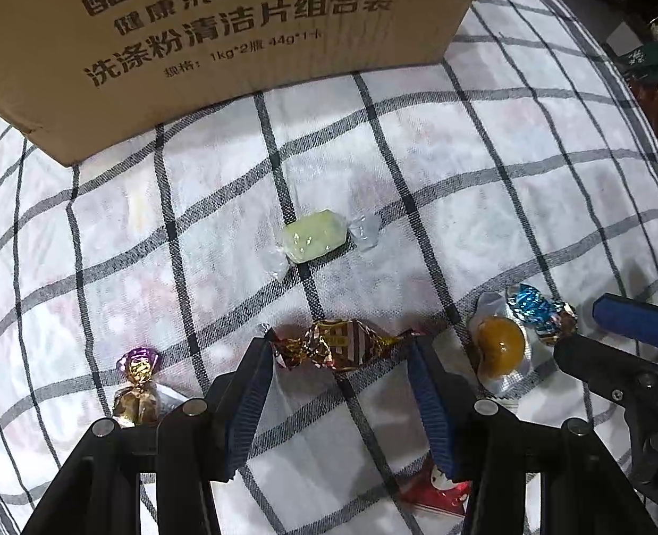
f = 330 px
**Please determine whether the checked tablecloth at pixel <530, 141> is closer to the camera than the red packet at pixel <437, 489>. (yes/no)**
No

**camera distance: the amber jelly cup at pixel <501, 345> less than the cardboard box at pixel <185, 18>? (yes/no)**
No

**Range to the pale green candy at pixel <315, 236> (cm)?**
13.4 cm

**Let me know the depth of the brown-and-gold wrapped candy at pixel <344, 345>. Answer in cm.**
12.1 cm

